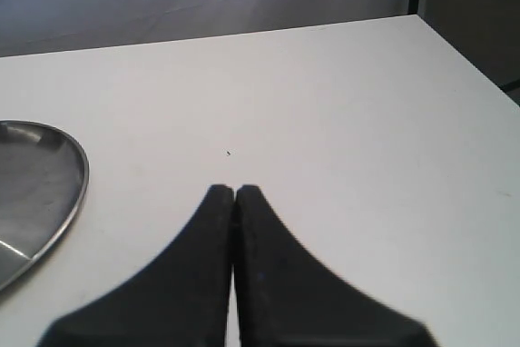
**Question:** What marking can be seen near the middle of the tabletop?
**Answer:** A tiny dark speck

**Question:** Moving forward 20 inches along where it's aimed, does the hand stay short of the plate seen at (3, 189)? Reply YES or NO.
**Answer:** NO

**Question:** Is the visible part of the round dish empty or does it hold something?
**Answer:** The visible part of the dish is empty.

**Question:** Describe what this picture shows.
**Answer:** A dark gripper points over a mostly bare white tabletop, with part of a round, grey metallic dish at the left edge.

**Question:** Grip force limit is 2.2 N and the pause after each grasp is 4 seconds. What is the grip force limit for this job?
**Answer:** The grip force limit is 2.2 N.

